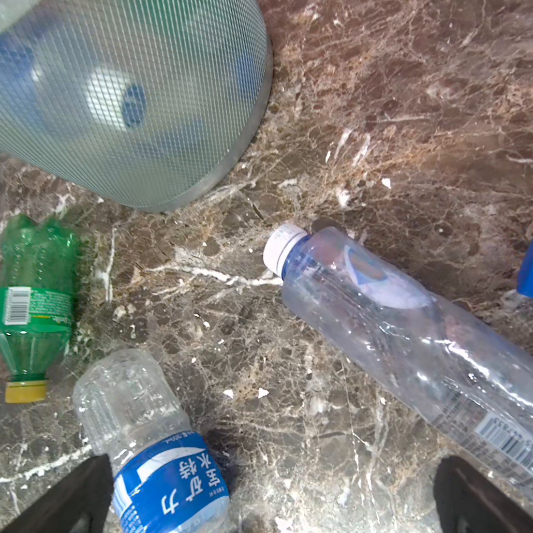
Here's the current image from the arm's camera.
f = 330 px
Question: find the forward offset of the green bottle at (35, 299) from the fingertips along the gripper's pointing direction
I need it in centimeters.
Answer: 19.5 centimeters

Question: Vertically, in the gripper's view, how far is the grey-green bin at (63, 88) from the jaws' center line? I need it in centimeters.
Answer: 9.9 centimeters up

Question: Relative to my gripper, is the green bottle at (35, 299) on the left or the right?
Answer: left

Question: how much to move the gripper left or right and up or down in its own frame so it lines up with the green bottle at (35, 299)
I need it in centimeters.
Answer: 20.7 centimeters left; 5.0 centimeters down

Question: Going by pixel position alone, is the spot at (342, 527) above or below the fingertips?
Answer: below

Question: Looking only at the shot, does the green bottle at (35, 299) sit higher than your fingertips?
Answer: yes

